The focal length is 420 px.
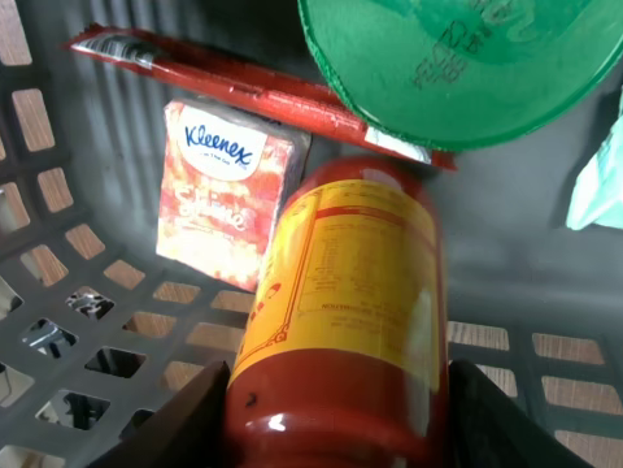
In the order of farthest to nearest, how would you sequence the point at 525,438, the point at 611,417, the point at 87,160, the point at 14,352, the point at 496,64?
the point at 87,160 > the point at 14,352 > the point at 611,417 > the point at 496,64 > the point at 525,438

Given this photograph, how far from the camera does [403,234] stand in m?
0.105

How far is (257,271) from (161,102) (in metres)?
0.089

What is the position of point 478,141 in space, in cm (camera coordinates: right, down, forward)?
(3.5, -1.9, 8.5)

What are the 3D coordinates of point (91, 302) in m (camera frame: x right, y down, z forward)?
(-0.100, 0.031, 0.198)

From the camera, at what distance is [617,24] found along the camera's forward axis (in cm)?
7.0

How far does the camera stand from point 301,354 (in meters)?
0.077

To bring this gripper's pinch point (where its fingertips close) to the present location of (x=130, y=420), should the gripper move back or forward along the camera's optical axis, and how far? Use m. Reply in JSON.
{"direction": "forward", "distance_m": 0.056}

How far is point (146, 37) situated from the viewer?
0.176m

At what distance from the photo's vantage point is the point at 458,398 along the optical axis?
7.7 centimetres

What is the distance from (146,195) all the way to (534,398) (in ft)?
0.649

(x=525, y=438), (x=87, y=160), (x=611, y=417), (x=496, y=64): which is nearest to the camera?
(x=525, y=438)

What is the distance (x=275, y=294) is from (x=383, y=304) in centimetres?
2.5

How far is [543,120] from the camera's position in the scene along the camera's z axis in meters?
0.079

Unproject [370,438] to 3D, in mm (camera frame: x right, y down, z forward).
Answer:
(10, 33, 67)

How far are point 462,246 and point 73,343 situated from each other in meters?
0.172

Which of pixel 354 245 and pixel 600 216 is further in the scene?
pixel 600 216

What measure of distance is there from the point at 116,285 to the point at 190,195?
6.3cm

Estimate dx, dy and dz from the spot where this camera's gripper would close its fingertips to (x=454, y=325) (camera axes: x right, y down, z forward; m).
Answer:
(0.058, 0.007, 0.088)

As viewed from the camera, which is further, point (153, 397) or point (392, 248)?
point (153, 397)

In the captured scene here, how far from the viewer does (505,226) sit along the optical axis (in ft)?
0.574

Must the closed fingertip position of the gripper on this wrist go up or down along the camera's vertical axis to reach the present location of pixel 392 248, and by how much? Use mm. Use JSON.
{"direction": "up", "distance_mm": 30}

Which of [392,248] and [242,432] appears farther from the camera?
[392,248]

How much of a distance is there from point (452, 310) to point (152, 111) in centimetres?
16.6

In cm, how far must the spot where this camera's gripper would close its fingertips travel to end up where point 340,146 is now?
10.7

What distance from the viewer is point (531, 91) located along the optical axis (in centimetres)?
7.9

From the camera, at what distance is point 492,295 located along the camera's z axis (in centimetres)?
18.6
